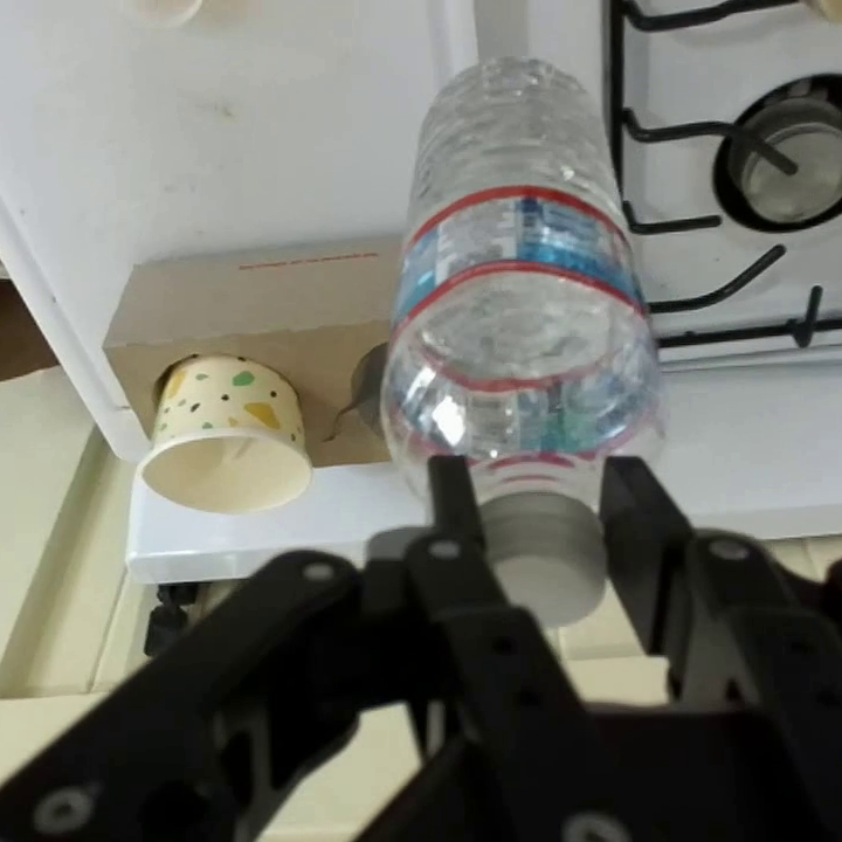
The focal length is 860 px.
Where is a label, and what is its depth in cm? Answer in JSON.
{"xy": [513, 229], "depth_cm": 20.6}
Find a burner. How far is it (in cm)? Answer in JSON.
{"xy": [830, 142], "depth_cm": 46.3}
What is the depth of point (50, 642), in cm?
63.6
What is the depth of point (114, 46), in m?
0.41
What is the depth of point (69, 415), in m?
0.81
